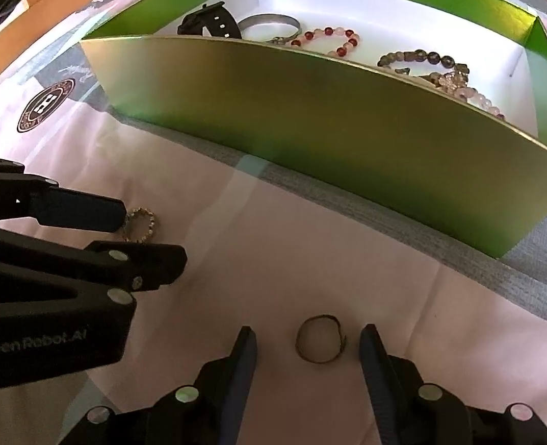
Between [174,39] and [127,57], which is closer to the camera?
[174,39]

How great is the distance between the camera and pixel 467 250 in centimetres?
13.2

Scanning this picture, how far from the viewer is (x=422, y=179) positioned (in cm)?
11.9

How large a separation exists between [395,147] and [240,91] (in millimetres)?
73

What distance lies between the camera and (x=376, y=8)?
0.23 m

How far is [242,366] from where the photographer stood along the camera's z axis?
9.3 centimetres

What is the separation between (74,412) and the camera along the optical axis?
0.369ft

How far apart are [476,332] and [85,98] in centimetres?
34.7

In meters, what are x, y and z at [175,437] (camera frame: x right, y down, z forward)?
(-0.024, 0.047, 0.057)

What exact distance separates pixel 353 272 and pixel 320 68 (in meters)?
0.09

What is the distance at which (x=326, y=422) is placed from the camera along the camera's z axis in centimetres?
10.4

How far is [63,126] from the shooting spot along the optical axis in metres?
0.23

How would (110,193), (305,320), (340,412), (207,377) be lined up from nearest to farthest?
(207,377)
(340,412)
(305,320)
(110,193)

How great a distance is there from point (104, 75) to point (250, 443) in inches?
9.15

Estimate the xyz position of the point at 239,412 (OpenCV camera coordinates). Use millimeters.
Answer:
(-11, 55, 80)

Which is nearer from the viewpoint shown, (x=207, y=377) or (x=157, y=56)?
(x=207, y=377)

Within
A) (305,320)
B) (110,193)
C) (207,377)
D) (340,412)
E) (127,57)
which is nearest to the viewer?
(207,377)

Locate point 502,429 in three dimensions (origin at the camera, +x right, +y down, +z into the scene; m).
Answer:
(0.058, 0.052, 0.051)

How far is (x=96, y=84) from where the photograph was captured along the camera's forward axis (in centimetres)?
25.7

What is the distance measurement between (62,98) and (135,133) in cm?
15.9

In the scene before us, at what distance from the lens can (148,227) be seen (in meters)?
0.16

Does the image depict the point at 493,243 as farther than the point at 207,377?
Yes

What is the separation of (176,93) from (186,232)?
3.06 inches
